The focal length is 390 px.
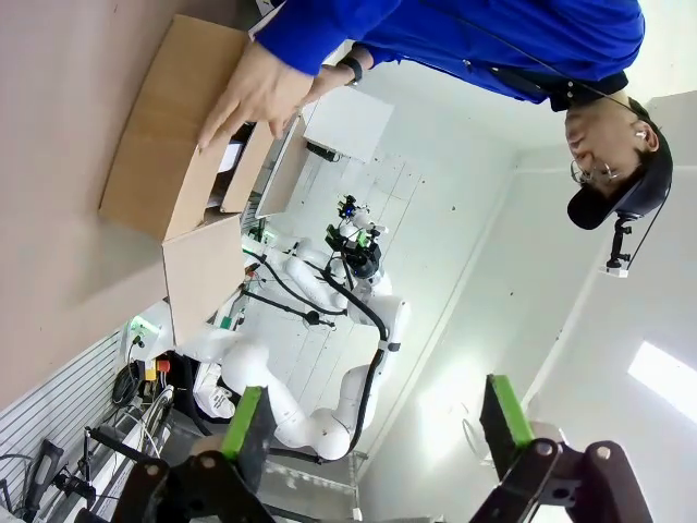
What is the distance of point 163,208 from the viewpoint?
0.41 m

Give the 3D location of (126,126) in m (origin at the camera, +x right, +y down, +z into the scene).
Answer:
(-0.249, -0.168, 0.397)

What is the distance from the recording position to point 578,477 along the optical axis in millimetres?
80

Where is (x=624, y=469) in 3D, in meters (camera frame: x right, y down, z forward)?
(0.075, 0.052, 0.075)

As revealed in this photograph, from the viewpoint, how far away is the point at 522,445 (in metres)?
0.09

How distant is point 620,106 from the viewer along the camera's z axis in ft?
1.65

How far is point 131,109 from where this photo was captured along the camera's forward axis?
0.39 m

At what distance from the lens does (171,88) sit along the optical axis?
384 millimetres

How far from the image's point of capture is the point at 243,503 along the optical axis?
0.261 ft

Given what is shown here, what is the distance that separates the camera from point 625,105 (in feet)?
1.66

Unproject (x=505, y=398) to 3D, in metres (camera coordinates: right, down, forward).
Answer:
(0.054, 0.041, 0.115)

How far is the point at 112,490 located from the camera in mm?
828
